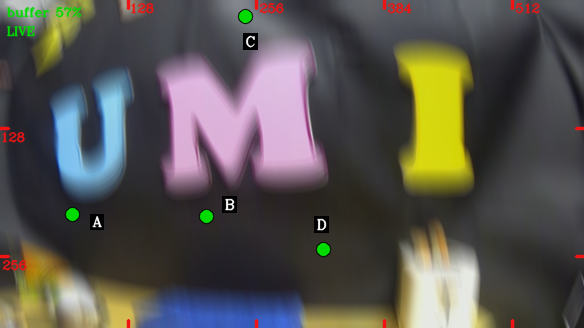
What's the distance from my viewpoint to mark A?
70.0 centimetres
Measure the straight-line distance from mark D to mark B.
27.3 centimetres
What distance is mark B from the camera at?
63.0 centimetres
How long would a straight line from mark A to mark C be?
81.8 centimetres
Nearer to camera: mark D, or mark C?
mark D
